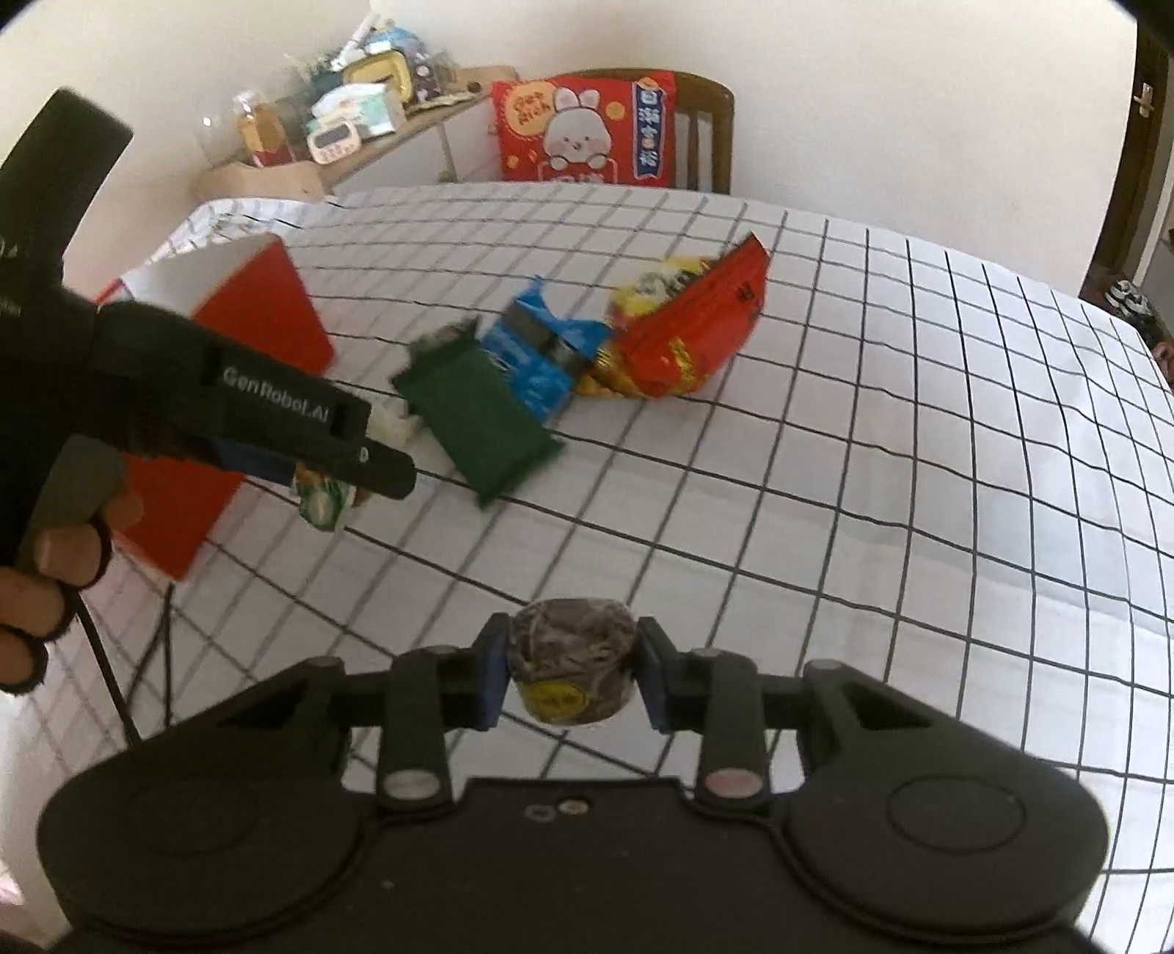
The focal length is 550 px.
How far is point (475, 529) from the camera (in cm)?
26.1
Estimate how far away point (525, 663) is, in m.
0.120
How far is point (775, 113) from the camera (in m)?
0.802
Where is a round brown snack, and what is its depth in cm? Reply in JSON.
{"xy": [569, 647], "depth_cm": 12.1}
